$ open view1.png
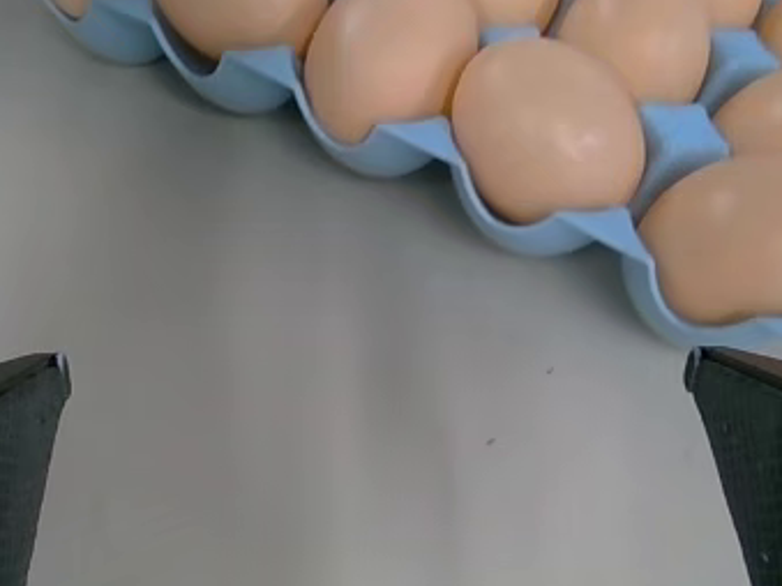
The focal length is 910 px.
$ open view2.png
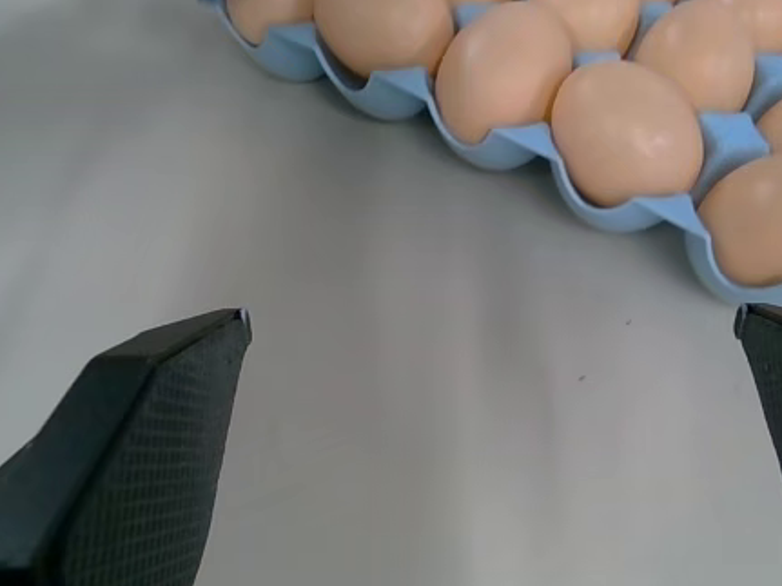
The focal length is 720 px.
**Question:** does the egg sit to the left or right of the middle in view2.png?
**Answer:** Right.

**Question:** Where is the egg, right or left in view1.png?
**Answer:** Right.

